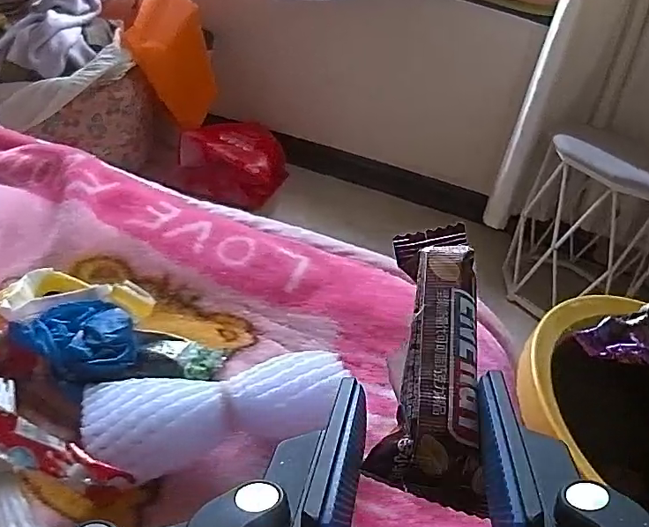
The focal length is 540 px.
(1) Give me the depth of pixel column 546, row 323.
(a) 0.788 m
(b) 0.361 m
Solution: b
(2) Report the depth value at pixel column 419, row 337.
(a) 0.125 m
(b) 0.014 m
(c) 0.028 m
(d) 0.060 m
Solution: a
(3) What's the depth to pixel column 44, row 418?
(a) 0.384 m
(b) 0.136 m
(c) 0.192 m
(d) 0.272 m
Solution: d
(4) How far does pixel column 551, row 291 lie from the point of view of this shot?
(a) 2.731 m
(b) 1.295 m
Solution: b
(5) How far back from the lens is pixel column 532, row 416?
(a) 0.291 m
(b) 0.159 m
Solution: a
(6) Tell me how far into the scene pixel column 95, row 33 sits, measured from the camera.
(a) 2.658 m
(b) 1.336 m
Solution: b
